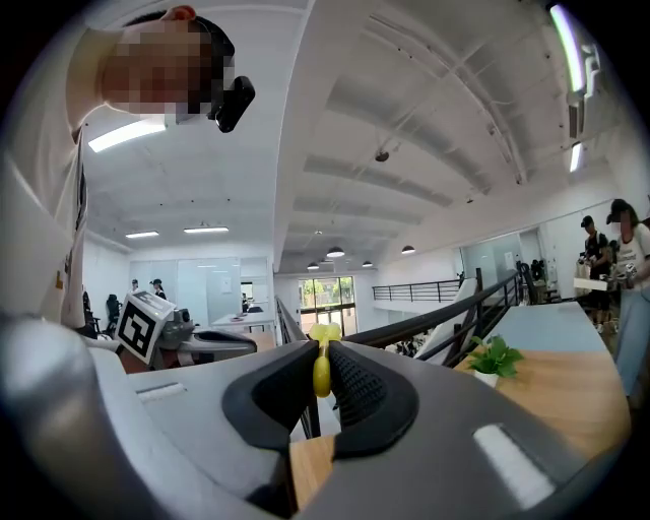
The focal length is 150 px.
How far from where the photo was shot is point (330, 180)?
11.289ft

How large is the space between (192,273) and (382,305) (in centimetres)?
855.3

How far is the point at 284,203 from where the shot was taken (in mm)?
1634

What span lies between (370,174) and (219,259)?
16.405ft

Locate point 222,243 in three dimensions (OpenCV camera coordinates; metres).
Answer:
(-3.355, -0.677, 4.559)

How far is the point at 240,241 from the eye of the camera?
478.6 cm

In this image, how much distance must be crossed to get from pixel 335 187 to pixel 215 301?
4.752 metres

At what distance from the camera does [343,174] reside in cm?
315.5

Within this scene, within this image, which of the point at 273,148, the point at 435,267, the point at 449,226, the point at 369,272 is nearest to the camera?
the point at 273,148

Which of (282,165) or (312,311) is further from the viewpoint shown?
(312,311)

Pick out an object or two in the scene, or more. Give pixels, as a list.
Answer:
- yellow brush (322, 366)

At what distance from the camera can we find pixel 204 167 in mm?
2304

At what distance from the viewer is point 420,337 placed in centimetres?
528.3

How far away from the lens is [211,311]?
391.5 cm

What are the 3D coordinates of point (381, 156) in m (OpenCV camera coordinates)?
(0.778, -1.446, 1.768)

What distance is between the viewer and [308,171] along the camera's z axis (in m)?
2.905

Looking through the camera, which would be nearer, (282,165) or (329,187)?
(282,165)

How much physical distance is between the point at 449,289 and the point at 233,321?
6.775 m
